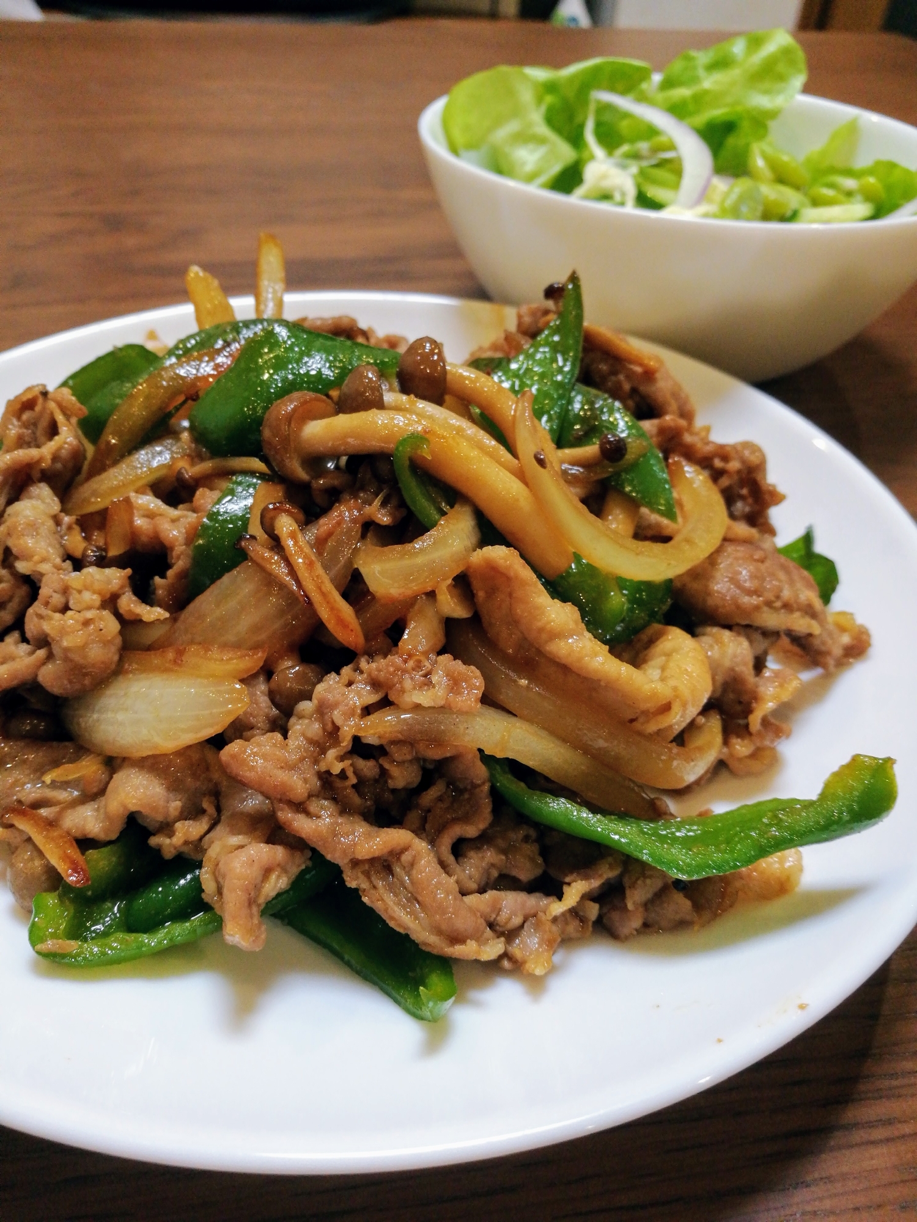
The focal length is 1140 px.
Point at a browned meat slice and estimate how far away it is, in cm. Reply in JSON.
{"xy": [563, 640], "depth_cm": 19.7}
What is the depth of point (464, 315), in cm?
31.1
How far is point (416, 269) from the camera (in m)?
0.406
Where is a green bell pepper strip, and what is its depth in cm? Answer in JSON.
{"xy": [724, 830], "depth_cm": 19.3}
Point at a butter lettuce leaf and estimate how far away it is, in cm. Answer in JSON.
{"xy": [732, 90], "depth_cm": 40.3}
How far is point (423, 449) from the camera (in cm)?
20.0
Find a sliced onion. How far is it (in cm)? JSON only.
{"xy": [512, 746], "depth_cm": 19.6}
